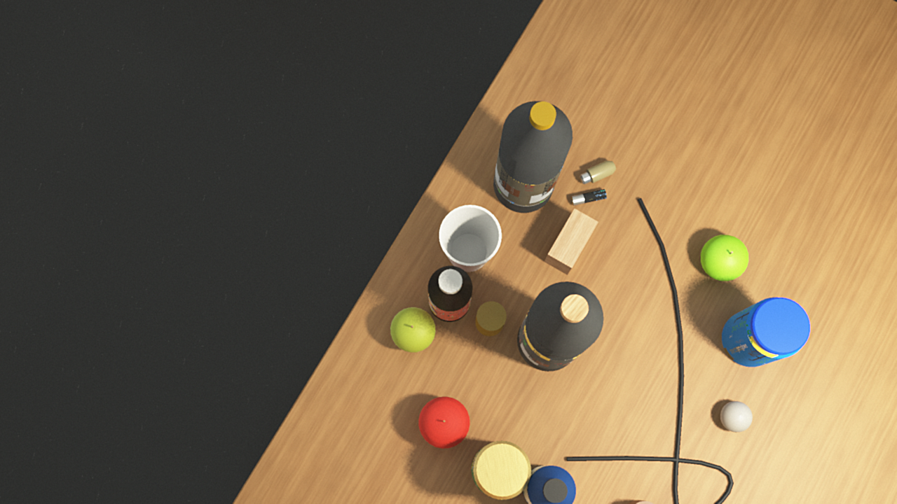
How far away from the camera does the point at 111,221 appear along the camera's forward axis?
2.277 meters

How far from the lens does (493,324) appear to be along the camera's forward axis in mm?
1433

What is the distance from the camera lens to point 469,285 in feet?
4.513

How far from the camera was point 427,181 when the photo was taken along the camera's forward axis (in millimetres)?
2299

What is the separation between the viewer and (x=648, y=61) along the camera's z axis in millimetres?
1574

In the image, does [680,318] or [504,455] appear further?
[680,318]

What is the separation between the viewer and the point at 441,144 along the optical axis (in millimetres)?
2316

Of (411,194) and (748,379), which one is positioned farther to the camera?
(411,194)

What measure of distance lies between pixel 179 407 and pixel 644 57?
122.4 cm

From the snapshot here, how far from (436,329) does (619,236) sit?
296mm

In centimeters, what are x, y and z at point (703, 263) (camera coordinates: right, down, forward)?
(35.8, 1.6, 147.8)

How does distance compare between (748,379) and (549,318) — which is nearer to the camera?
(549,318)

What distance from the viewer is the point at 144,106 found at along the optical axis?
7.645ft

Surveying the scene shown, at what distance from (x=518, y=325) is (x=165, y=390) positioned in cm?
101.1

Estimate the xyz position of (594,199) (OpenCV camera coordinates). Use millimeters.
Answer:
(211, -75, 1520)

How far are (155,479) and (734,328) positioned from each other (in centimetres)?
129.1

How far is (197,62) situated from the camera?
2.352 meters
